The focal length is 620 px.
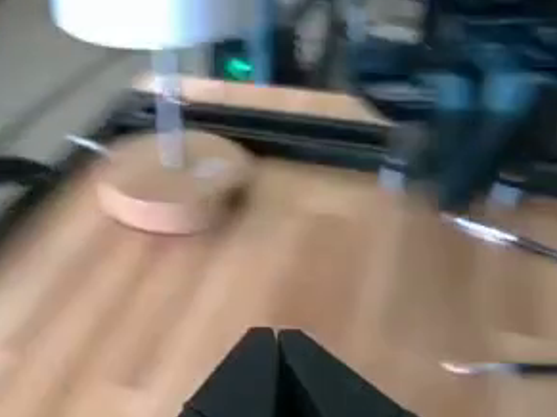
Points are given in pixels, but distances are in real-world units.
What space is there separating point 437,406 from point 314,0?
7.466 feet

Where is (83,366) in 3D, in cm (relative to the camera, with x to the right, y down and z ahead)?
(-13.5, 10.9, 41.4)

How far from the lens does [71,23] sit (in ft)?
1.573

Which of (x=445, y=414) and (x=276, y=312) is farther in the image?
(x=276, y=312)

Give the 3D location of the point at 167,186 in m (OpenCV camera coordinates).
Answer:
(-0.102, -0.020, 0.565)

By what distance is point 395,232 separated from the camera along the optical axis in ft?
1.848

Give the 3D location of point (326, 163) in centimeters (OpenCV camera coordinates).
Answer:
(4.9, -4.6, 66.8)

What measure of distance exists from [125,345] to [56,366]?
50 mm

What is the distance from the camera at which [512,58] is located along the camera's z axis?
1.059ft

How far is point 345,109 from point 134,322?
1.323 ft

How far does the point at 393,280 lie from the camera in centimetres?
50.6

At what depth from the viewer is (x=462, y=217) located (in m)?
0.586

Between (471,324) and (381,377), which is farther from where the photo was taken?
(471,324)

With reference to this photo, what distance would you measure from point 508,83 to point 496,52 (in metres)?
0.017

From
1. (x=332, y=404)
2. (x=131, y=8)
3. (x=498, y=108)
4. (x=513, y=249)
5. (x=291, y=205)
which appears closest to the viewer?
(x=332, y=404)

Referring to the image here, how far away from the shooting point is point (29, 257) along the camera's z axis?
51.9 centimetres

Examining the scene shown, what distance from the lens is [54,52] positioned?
3.749 m

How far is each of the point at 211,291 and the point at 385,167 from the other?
0.250 m

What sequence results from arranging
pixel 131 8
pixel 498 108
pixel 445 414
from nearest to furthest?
pixel 498 108 < pixel 445 414 < pixel 131 8

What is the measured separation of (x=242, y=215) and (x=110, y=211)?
0.407ft

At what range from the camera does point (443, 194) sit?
13.53 inches

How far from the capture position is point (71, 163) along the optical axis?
63.5cm

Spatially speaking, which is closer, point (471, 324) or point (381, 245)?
point (471, 324)
